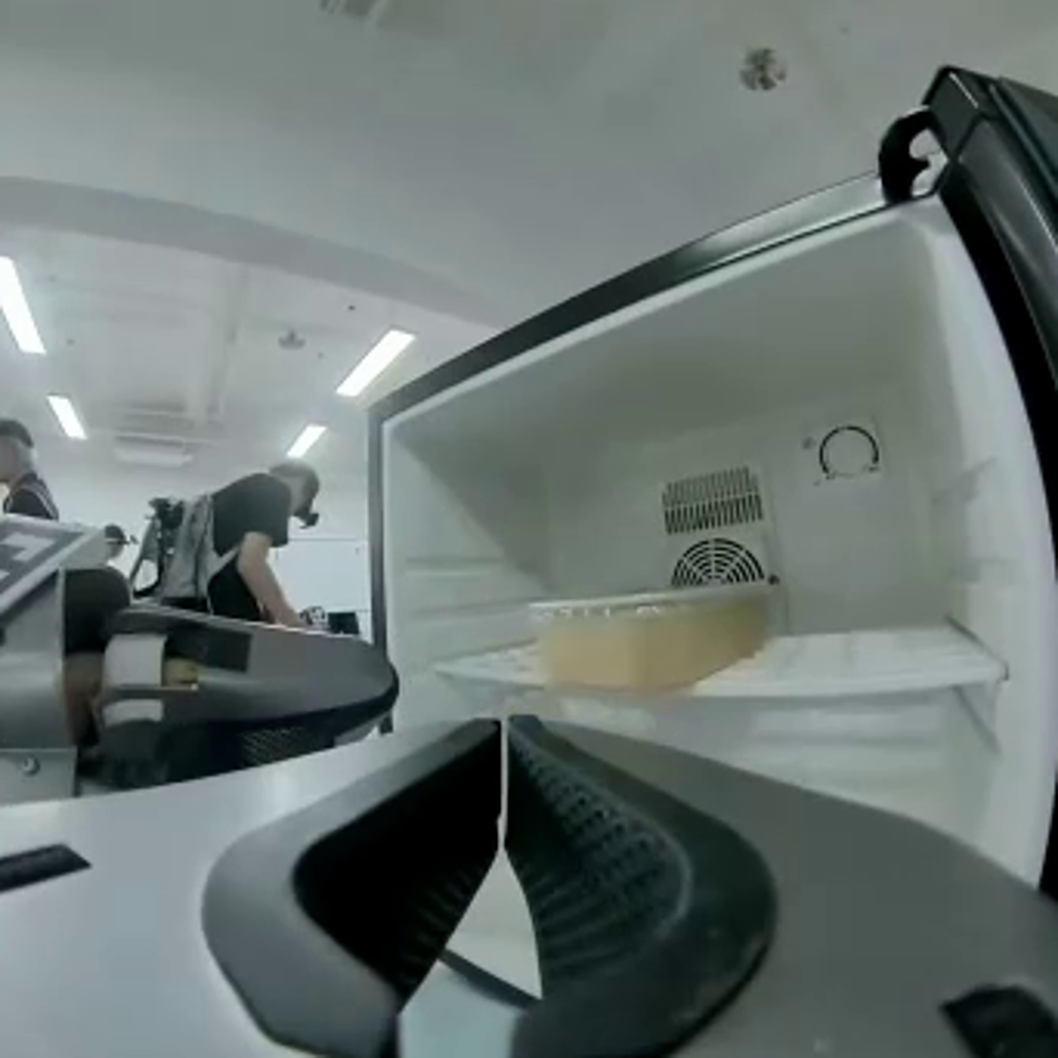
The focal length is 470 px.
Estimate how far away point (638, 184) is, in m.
2.24
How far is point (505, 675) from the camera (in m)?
0.31
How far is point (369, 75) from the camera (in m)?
1.46
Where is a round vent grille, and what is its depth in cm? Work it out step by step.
Pixel: (713, 561)
Edges: (679, 563), (759, 563)
Size in pixels = 759 - 679 = 80 px
Actual size ≈ 6.8 cm
Depth = focal length × actual size / size in pixels = 470 × 6.8 / 80 = 40.0 cm
